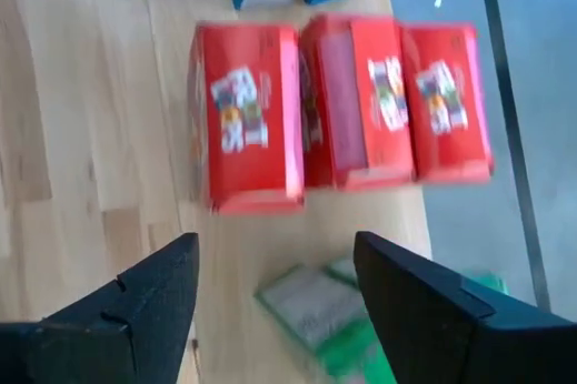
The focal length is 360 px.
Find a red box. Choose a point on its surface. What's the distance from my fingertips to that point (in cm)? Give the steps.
Where the fingertips would meet: pixel (281, 246), depth ≈ 10.9 cm
Red box: pixel (244, 67), depth ≈ 13.1 cm
Ahead = object depth - fingertip depth = 13.1 - 10.9 = 2.2 cm
Right of the fingertips ≈ -1.2 cm
Down from the fingertips ≈ -6.1 cm
Straight-line distance = sqrt(ahead^2 + right^2 + down^2) = sqrt(2.2^2 + (-1.2)^2 + (-6.1)^2) = 6.6 cm
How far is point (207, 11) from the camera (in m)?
0.26
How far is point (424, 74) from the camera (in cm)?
15.3
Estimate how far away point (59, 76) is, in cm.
37.2
